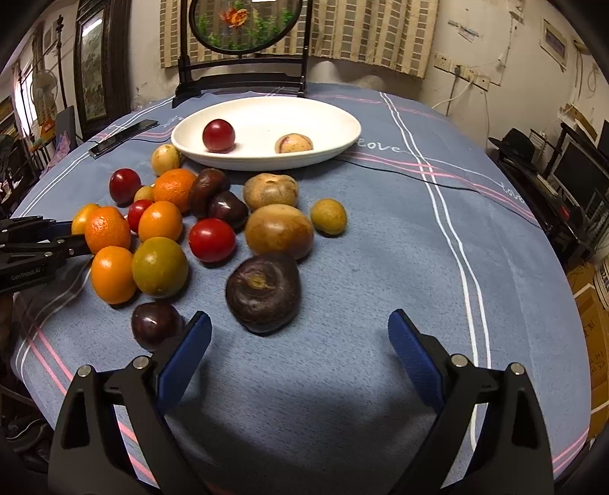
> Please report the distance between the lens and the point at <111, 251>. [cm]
11.5 centimetres.
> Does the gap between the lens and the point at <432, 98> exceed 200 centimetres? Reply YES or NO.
NO.
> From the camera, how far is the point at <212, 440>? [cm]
7.9 centimetres.
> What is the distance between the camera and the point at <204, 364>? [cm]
10.8 centimetres.
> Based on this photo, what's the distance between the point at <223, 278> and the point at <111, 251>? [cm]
8.1 centimetres.
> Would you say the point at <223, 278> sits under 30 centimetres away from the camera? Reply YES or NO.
YES.
